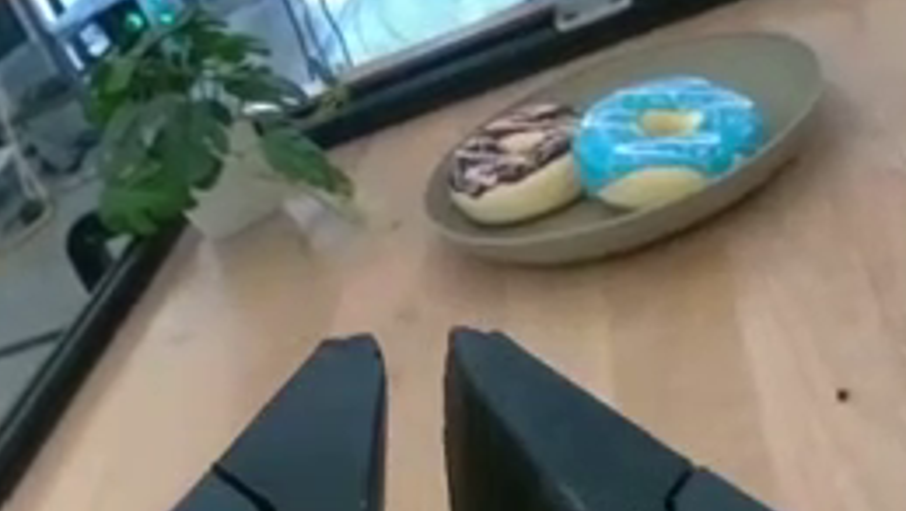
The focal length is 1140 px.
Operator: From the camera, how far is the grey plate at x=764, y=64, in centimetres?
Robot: 56 centimetres
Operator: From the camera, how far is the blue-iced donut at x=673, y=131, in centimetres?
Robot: 50 centimetres
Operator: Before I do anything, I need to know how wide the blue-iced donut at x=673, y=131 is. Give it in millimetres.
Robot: 80 millimetres
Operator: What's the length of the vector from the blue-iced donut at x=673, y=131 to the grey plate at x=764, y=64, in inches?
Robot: 4 inches
